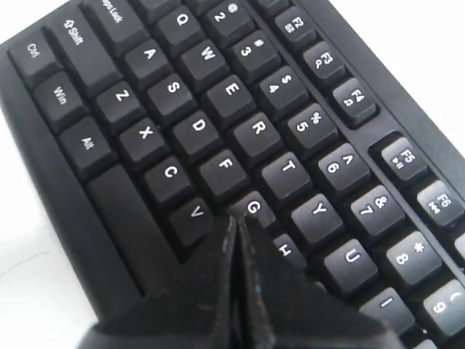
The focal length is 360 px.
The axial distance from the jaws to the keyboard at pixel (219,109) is thirty-seven millimetres.
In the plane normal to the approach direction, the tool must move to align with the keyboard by six millimetres left and forty-three millimetres up.
